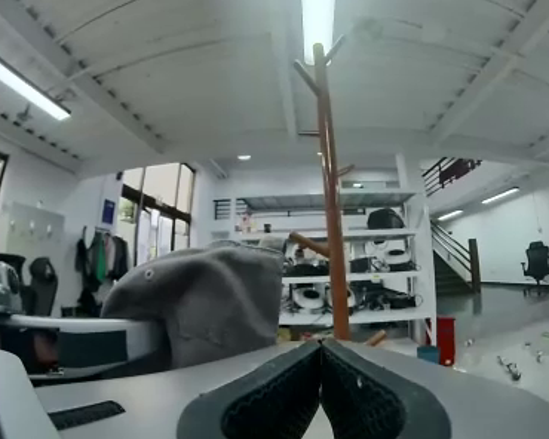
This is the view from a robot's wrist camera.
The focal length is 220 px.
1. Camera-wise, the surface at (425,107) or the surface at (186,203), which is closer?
The surface at (425,107).
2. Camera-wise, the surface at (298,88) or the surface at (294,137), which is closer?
The surface at (298,88).
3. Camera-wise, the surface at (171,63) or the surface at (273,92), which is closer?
The surface at (171,63).
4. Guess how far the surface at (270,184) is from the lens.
6.37 metres.
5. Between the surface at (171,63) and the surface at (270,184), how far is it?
4.69 metres.
